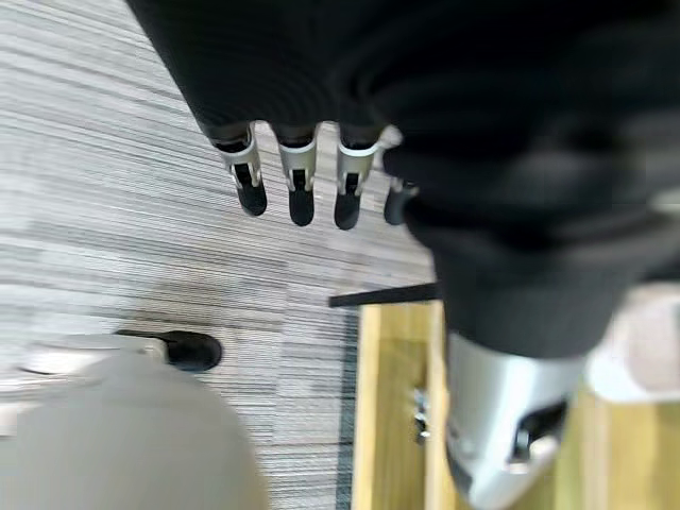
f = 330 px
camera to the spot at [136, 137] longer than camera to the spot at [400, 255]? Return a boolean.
False
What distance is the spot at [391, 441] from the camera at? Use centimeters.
57.2
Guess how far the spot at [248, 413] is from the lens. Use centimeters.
58.1
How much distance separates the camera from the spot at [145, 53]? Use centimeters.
55.2
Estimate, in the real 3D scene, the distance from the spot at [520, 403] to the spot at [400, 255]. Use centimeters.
68.9
